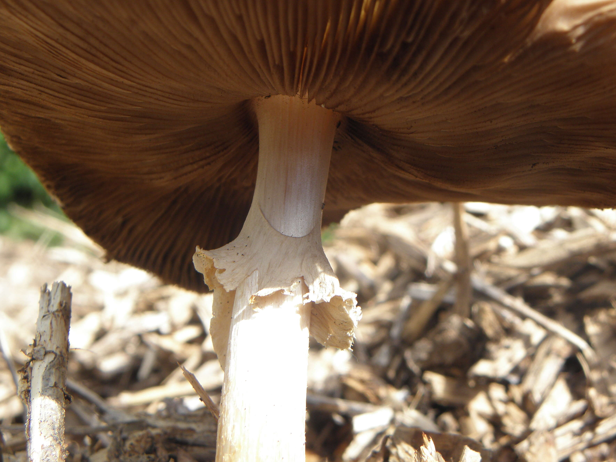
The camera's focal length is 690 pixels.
<question>Give the depth of pixel 168,164 relative to the camera.</question>
<answer>18.9 cm.</answer>
<question>Guess how far the pale broken stick located at 201,392 is from the lens.</question>
<answer>16.1 cm.</answer>
<question>At what distance from the camera does pixel 424,5 appear?</question>
<answer>11.4 cm.</answer>
<question>How far off is the pale broken stick located at 201,392 from pixel 168,164?</question>
<answer>6.3 cm.</answer>
<question>Please estimate how far pixel 312,136 lies from pixel 424,5.</question>
<answer>5.5 cm.</answer>
<question>What is the depth value of pixel 312,136?</question>
<answer>16.3 cm.</answer>
